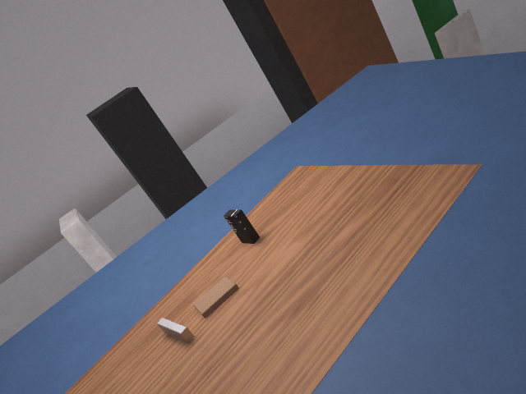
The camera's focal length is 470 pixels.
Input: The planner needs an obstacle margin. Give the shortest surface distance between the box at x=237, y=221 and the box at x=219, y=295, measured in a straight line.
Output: approximately 7.1 cm
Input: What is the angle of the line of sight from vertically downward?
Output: approximately 66°
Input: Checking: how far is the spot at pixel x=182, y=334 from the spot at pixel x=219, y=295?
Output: approximately 7.0 cm
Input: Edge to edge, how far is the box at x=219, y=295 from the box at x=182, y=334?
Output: approximately 2.7 cm
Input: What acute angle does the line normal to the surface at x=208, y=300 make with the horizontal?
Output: approximately 90°
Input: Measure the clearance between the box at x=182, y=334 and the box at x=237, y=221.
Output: approximately 16.0 cm
